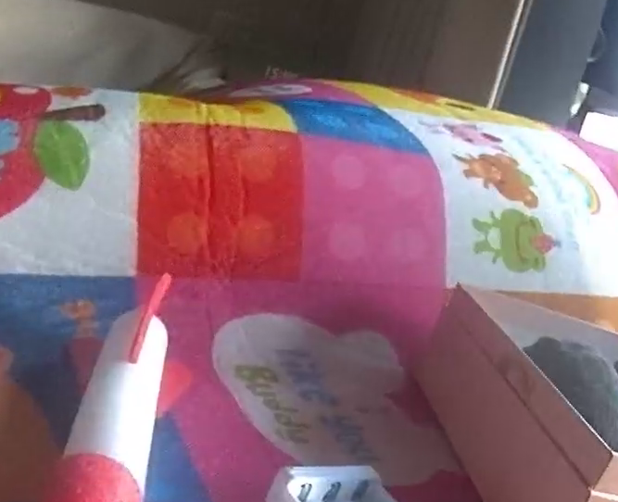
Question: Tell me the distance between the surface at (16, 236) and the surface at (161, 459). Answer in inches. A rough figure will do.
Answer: Around 7 in.

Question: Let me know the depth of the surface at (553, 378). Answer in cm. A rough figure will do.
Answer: I'd say 31 cm.

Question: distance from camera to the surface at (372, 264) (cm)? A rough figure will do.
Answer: It's roughly 44 cm from the lens.

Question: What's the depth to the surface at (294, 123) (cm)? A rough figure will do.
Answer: Depth: 45 cm.

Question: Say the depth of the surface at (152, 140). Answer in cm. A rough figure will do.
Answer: The camera is 40 cm from the surface at (152, 140).

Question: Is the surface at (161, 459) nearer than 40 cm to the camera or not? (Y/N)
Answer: Y

